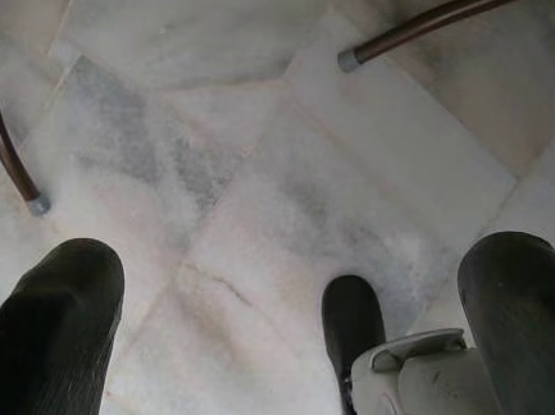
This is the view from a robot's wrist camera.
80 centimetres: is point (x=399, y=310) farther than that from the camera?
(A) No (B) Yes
(A) No
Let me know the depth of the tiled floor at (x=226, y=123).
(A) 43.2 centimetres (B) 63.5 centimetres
(B) 63.5 centimetres
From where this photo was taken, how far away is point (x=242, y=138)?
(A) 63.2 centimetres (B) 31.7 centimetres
(A) 63.2 centimetres
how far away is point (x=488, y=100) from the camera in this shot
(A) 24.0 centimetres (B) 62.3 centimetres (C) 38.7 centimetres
(B) 62.3 centimetres
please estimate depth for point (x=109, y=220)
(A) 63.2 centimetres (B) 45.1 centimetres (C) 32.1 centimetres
(A) 63.2 centimetres
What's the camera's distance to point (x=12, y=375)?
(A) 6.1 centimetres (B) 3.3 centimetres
(A) 6.1 centimetres
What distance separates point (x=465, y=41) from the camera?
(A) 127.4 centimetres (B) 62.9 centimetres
(B) 62.9 centimetres
